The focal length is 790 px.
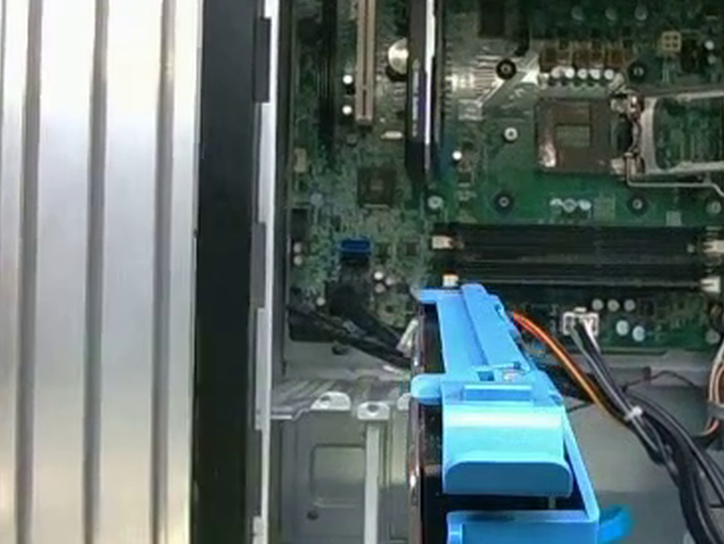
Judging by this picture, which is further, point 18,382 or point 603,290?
point 18,382

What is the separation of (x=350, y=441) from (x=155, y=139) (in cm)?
21.0

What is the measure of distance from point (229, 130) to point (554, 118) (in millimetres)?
215

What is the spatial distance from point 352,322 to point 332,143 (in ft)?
0.364

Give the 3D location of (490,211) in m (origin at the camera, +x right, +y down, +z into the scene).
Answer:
(0.072, -0.034, 0.437)

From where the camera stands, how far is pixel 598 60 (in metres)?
0.434

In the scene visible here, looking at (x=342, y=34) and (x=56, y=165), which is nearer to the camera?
(x=342, y=34)

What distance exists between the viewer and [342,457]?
454 millimetres

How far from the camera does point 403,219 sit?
441mm

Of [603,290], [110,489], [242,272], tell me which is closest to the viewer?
[242,272]

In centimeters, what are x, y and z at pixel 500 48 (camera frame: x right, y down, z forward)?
(7.9, -12.6, 44.0)

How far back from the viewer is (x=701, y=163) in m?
0.425

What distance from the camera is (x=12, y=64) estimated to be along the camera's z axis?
1.586 feet

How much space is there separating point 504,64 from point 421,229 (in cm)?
10.4

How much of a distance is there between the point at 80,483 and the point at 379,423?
0.252 meters

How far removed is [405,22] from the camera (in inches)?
17.19

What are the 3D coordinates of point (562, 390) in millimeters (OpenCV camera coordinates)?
(99, 58, 383)

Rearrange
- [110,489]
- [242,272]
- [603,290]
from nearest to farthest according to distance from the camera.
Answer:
[242,272], [603,290], [110,489]

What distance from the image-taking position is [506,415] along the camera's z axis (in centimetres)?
11.0

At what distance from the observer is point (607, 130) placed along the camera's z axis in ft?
1.410

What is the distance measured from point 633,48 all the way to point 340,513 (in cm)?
31.2

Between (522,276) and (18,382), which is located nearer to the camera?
(522,276)

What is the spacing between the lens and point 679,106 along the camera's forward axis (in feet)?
1.405
